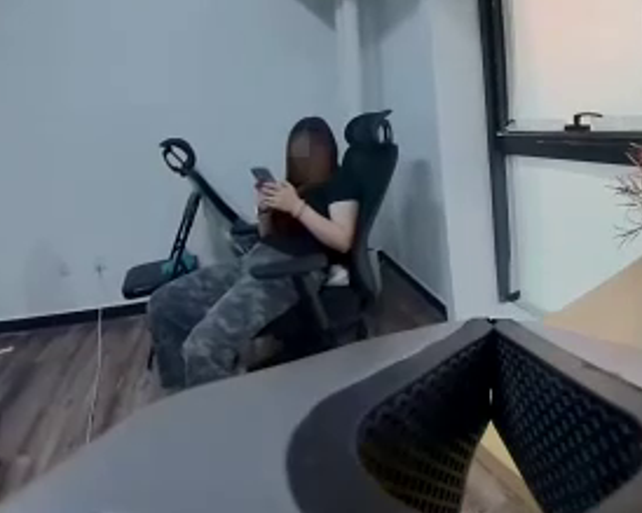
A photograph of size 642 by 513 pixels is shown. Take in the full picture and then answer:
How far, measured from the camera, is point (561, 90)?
96.1 cm

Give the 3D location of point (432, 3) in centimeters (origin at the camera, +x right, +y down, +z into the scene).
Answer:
(36.7, -100.1, 113.9)

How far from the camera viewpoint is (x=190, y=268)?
6.682ft

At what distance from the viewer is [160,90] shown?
6.836 feet

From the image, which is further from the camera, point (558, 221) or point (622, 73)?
point (558, 221)

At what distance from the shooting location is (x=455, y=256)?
5.078ft

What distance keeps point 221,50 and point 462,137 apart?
158.8cm

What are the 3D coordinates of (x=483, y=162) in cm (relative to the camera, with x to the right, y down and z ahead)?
(69.5, -39.7, 141.5)

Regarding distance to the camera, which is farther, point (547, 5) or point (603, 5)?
point (547, 5)

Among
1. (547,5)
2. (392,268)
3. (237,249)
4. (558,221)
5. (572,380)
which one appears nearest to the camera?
(572,380)

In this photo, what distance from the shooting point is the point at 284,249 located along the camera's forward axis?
1.42 m

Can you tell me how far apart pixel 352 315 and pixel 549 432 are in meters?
1.36

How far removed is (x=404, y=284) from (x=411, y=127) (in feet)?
3.55

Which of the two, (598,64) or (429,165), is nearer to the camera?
(598,64)

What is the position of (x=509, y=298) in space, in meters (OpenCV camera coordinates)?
(0.917, 0.259, 1.671)

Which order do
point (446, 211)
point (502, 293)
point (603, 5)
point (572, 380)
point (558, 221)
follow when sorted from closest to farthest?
point (572, 380) → point (603, 5) → point (558, 221) → point (446, 211) → point (502, 293)

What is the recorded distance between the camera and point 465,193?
1.45 meters

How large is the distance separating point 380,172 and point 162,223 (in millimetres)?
1589

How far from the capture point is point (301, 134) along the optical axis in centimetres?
142.1

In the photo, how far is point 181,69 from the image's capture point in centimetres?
205.9

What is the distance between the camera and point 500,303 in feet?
5.57

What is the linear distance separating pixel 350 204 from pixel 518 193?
2.522ft

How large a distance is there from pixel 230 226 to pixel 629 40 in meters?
1.85
